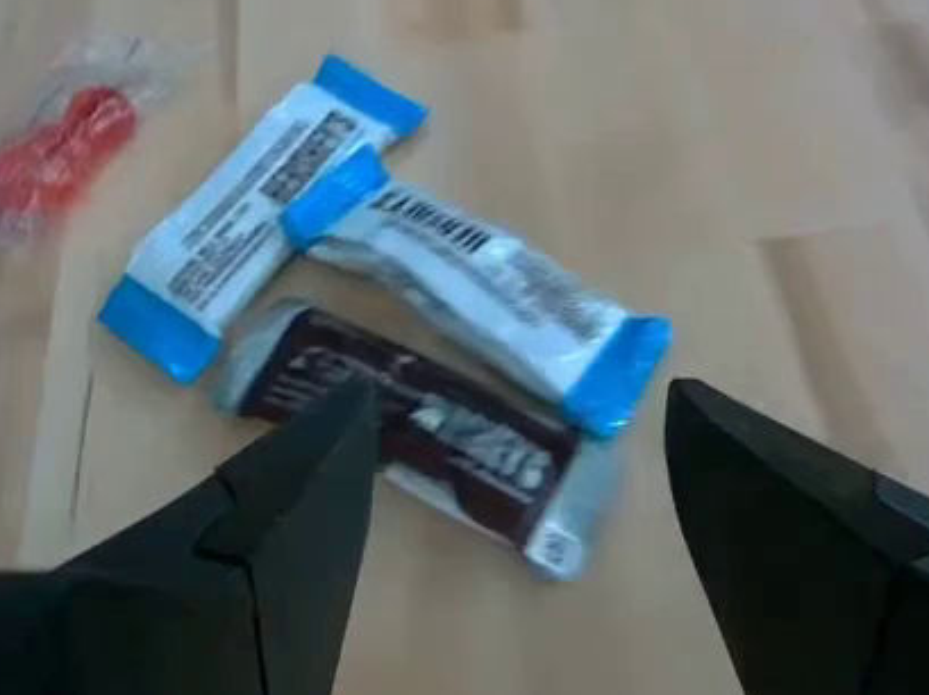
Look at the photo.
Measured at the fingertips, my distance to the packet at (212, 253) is 0.103 m.
